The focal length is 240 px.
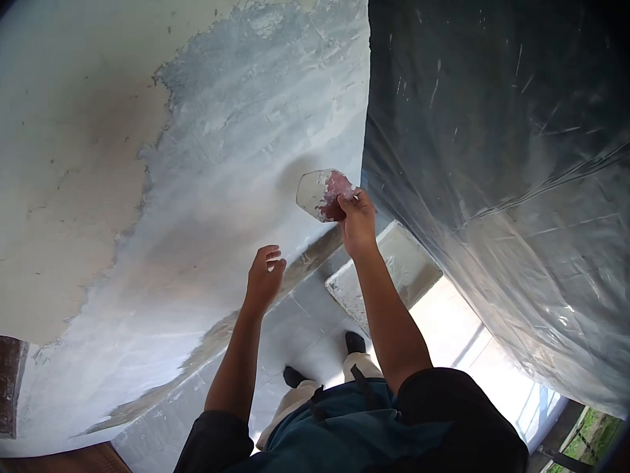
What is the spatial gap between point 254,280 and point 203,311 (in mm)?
406

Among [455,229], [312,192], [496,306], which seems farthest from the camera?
[496,306]

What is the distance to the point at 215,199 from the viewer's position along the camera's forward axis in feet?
1.299

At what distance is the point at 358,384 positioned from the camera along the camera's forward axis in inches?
20.16

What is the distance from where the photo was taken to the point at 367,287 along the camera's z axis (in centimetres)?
39.5

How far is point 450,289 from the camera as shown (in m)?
1.312

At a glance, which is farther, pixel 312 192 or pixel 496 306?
pixel 496 306

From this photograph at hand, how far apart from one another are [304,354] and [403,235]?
2.661 ft

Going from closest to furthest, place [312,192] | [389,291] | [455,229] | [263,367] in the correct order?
[389,291]
[312,192]
[455,229]
[263,367]

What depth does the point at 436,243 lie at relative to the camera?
102.7 centimetres

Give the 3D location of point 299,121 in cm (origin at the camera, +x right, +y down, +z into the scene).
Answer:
(-2.5, -20.6, 39.6)

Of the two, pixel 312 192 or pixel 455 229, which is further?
pixel 455 229

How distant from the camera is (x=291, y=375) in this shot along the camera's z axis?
45.41 inches

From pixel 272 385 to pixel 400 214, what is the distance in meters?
1.130

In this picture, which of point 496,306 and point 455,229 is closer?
point 455,229

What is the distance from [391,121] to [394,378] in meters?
0.655

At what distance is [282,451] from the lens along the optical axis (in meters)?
0.277

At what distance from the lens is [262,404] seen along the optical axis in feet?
3.622

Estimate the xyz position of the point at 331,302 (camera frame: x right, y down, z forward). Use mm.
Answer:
(91, 354, 1262)

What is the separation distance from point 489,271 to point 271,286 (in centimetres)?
84.7

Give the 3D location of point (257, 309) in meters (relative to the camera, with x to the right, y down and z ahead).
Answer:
(-0.095, 0.122, 0.383)

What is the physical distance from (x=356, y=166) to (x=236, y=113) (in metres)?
0.492

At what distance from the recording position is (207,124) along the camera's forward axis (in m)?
0.275
